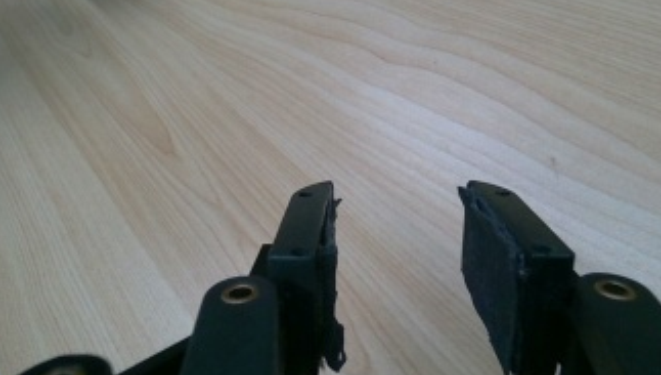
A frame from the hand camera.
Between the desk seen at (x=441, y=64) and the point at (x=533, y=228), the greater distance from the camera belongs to the desk seen at (x=441, y=64).
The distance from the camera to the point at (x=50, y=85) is 32 cm.
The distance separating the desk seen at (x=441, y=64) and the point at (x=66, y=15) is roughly 32 cm.
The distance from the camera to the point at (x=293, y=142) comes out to 21 cm.
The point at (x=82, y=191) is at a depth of 25 cm.
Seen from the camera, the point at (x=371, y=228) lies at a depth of 18 cm.
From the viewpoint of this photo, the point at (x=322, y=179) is 20 cm away.
